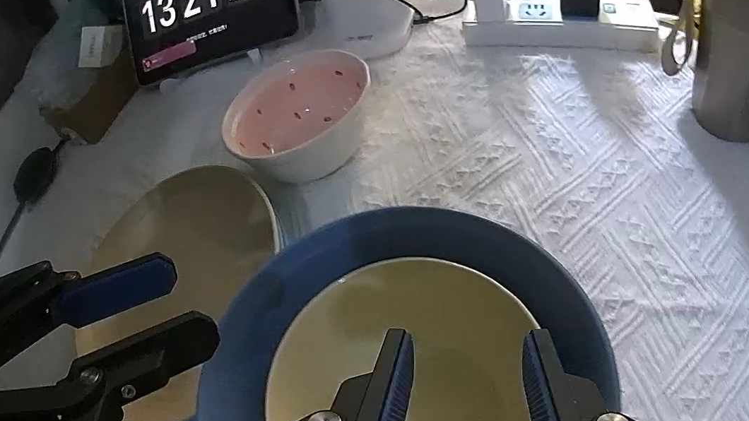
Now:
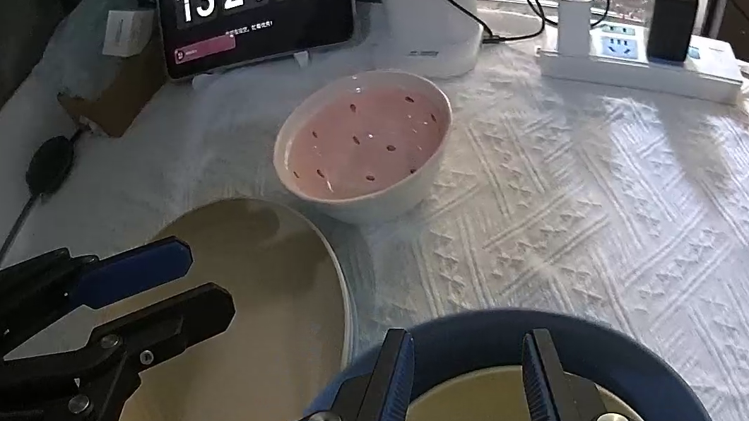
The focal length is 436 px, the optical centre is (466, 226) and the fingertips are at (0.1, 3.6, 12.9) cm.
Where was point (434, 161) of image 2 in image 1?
[353, 116]
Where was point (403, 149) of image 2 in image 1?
[337, 118]
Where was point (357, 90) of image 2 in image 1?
[293, 70]
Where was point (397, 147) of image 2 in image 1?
[332, 118]
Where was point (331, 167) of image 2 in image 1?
[275, 138]
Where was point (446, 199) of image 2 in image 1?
[374, 155]
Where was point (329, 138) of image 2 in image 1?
[272, 114]
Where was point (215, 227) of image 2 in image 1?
[174, 199]
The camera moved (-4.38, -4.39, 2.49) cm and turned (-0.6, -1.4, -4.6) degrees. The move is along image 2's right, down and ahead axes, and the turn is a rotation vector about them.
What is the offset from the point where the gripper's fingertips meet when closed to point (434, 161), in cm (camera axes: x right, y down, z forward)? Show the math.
In image 1: (353, 116)
Lens distortion: too large to triangulate
Depth ≈ 25.0 cm
Right of the camera = (x − centre x) × depth ÷ focal length = (434 − 466) × 25.0 ÷ 436 = -1.8 cm
Down from the camera = (y − centre y) × depth ÷ focal length = (161 − 226) × 25.0 ÷ 436 = -3.7 cm
Offset = (right, down, depth) − fingertips = (-1.8, -3.7, 25.0) − (0.1, 3.6, 12.9) = (-1.9, -7.3, 12.1) cm
Would the fingertips close on that exact spot? no
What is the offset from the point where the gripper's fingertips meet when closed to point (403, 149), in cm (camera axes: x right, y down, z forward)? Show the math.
In image 1: (337, 118)
Lens distortion: too large to triangulate
Depth ≈ 31.8 cm
Right of the camera = (x − centre x) × depth ÷ focal length = (403 − 466) × 31.8 ÷ 436 = -4.6 cm
Down from the camera = (y − centre y) × depth ÷ focal length = (149 − 226) × 31.8 ÷ 436 = -5.6 cm
Offset = (right, down, depth) − fingertips = (-4.6, -5.6, 31.8) − (0.1, 3.6, 12.9) = (-4.7, -9.2, 18.9) cm
Would the fingertips close on that exact spot? no
